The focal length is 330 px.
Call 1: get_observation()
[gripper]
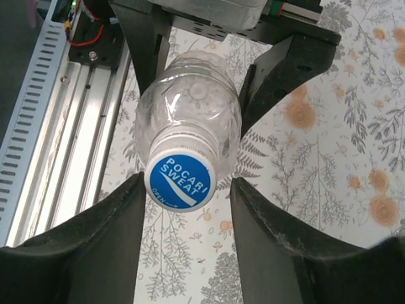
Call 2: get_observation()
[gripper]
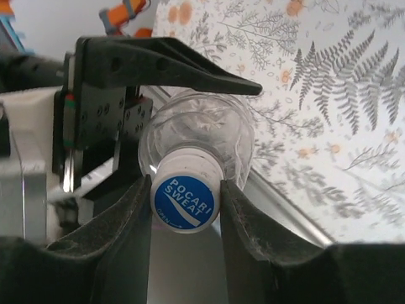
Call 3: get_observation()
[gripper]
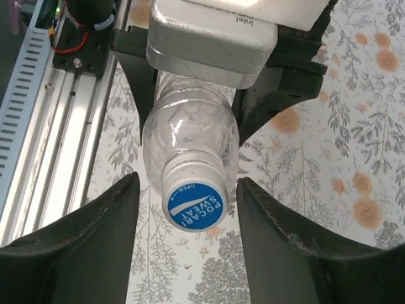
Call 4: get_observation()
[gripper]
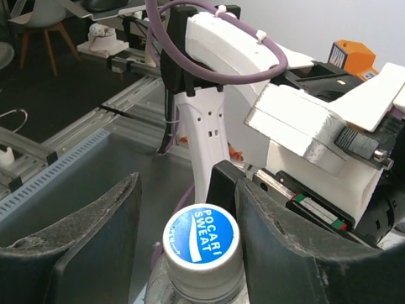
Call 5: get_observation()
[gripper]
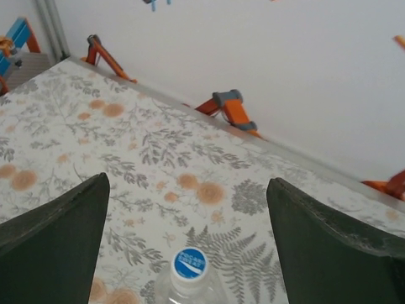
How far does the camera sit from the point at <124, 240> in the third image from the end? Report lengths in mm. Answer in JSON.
{"value_mm": 114}
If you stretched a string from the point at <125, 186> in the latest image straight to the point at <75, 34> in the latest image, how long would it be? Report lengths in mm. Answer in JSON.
{"value_mm": 435}
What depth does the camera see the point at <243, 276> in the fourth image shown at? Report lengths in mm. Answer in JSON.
{"value_mm": 125}
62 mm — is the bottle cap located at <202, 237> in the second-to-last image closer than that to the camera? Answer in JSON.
{"value": false}
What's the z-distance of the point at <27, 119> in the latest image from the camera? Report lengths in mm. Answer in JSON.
{"value_mm": 609}
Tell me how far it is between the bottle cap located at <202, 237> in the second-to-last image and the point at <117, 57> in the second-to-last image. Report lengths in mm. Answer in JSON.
{"value_mm": 1280}
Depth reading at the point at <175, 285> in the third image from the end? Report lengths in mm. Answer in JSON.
{"value_mm": 400}
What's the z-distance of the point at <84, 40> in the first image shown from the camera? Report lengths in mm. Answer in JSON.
{"value_mm": 455}
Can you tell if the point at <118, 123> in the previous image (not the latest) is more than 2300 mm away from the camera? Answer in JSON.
{"value": false}
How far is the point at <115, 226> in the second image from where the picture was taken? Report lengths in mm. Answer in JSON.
{"value_mm": 84}
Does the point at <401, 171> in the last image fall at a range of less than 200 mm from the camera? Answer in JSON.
{"value": false}
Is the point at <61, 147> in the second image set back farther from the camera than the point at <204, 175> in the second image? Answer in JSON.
{"value": true}
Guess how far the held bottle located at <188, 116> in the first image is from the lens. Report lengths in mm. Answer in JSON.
{"value_mm": 155}
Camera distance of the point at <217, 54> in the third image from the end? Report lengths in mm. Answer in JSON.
{"value_mm": 108}
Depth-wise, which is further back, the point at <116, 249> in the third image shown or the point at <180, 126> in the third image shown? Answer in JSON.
{"value": "point at <180, 126> in the third image shown"}
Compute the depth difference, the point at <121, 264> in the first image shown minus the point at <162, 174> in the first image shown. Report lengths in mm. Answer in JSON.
{"value_mm": -32}
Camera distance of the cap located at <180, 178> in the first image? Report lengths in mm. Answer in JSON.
{"value_mm": 130}
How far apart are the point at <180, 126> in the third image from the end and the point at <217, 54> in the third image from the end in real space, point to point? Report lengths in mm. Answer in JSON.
{"value_mm": 70}
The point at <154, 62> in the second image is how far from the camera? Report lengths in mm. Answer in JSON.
{"value_mm": 182}
